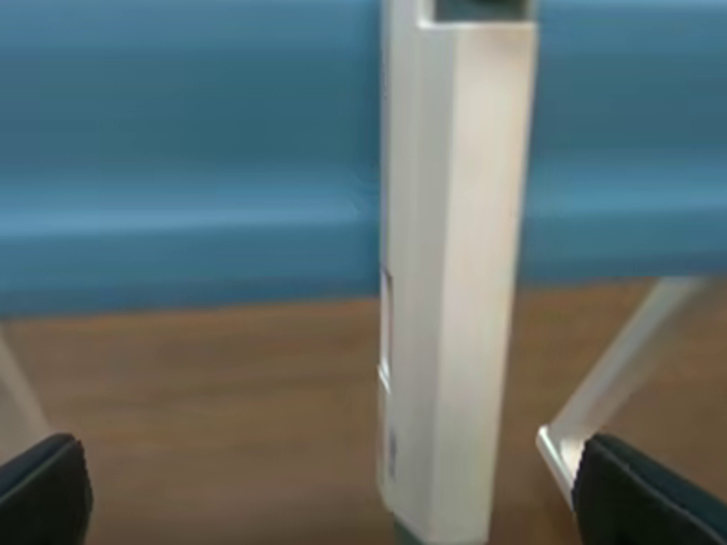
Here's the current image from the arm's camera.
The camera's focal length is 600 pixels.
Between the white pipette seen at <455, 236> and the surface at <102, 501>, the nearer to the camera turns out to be the white pipette seen at <455, 236>.
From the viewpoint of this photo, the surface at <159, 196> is 5.0 inches away.
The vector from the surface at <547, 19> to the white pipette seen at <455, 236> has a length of 2.1 inches.
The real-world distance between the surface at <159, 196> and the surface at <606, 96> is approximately 4.0 inches.
